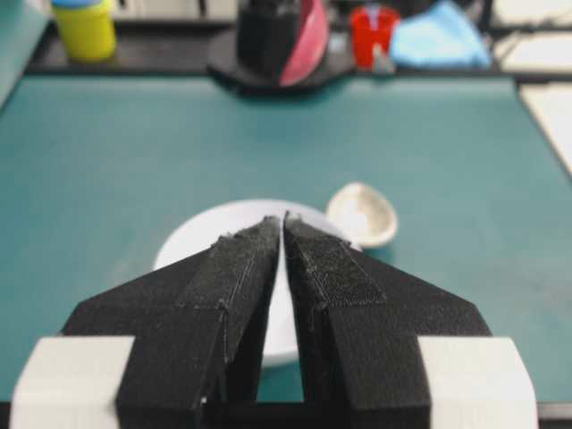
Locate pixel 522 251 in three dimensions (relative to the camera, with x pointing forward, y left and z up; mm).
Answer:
(273, -119, -20)

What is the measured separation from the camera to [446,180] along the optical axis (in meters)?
0.318

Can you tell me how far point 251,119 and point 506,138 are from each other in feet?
0.525

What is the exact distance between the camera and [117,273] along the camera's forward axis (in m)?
0.259

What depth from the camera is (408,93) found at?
39.7cm

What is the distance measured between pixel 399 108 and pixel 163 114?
0.156 metres

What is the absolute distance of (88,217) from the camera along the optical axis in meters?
0.289

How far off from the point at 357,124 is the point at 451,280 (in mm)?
139

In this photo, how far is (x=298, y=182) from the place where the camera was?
31.3cm

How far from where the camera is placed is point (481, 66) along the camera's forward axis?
41.5cm

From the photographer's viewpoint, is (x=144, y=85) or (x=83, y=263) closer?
(x=83, y=263)

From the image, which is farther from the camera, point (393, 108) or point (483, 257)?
point (393, 108)

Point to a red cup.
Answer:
(371, 27)

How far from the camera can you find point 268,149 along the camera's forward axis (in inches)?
13.34

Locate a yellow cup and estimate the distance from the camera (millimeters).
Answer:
(85, 27), 399 millimeters

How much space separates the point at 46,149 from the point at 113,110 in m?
0.056

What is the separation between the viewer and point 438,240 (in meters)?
0.278

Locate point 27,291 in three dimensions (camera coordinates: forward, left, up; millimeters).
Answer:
(250, 109, -36)
